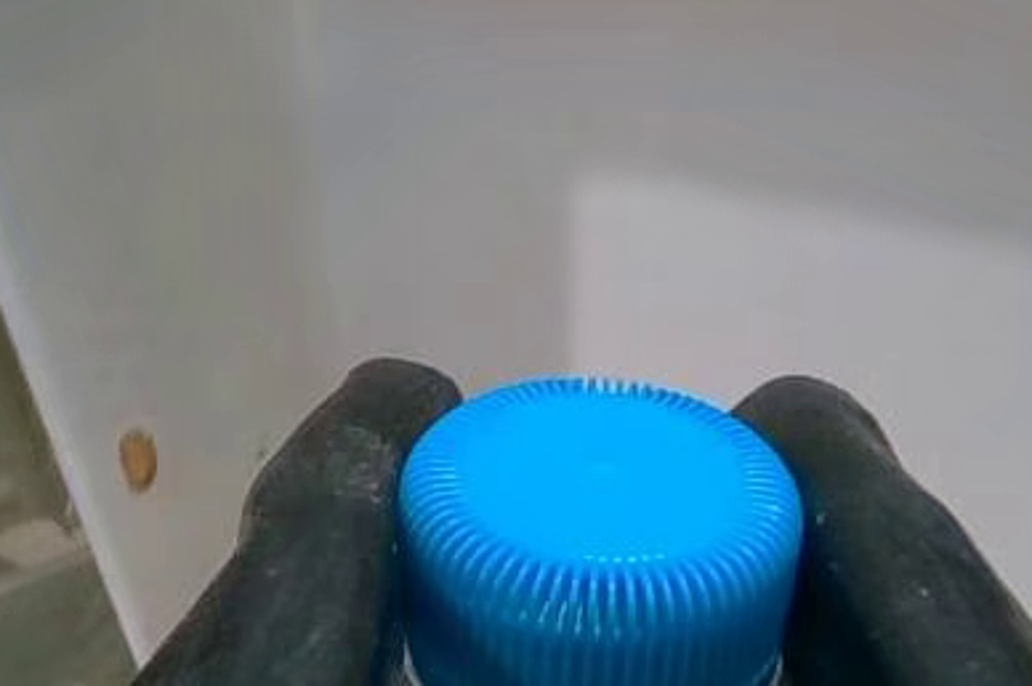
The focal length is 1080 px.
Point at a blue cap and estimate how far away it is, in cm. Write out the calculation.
Position in the image: (599, 530)
Opposite edges: (408, 574), (793, 574)
Size in the image = 793 − 408 = 385 px
Physical size ≈ 2.6 cm
Depth = focal length × physical size ÷ size in the image = 1080 × 2.6 ÷ 385 = 7.3 cm
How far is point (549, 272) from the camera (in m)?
0.227
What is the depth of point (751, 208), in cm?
19.5
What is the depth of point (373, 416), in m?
0.087
